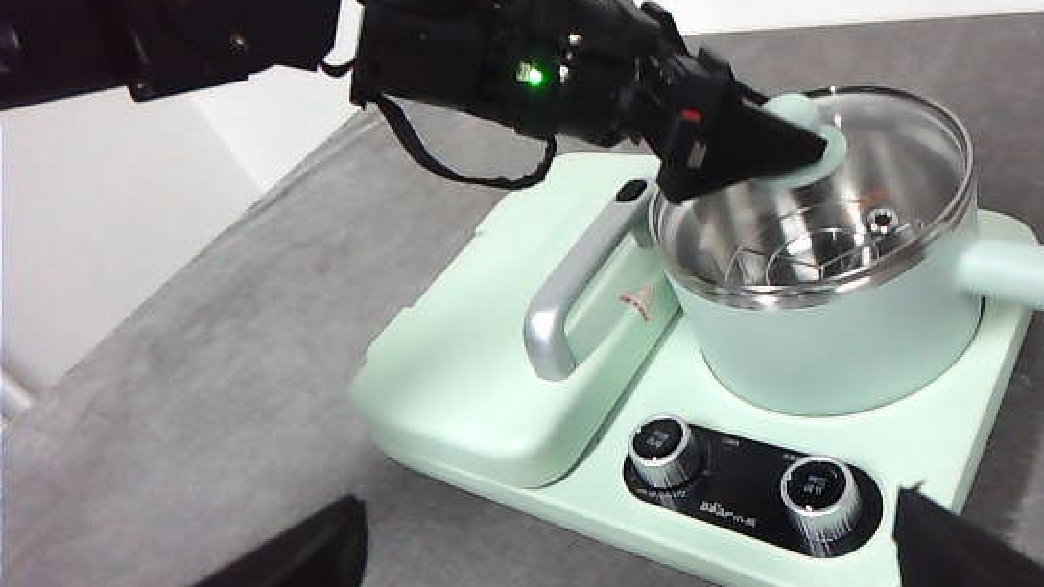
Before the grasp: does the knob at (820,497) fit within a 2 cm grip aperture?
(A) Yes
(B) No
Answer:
(B) No
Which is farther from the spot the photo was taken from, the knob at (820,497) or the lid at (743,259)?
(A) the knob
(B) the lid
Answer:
(B) the lid
